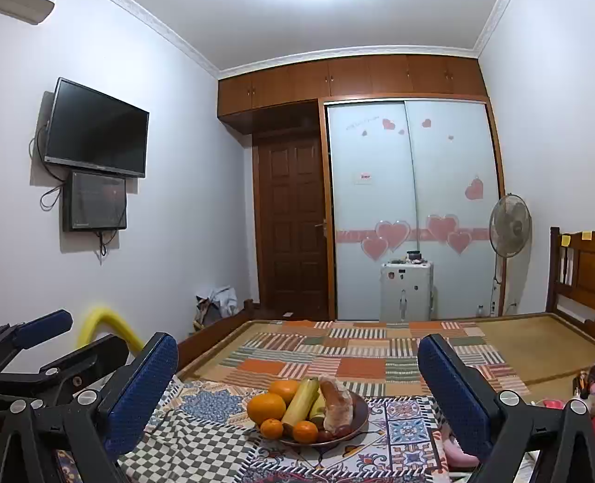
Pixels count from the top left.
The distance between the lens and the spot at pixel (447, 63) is 7 ft.
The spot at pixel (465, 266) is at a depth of 7 ft.
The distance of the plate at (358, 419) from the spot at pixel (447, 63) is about 9 ft.
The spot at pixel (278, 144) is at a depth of 10 ft.
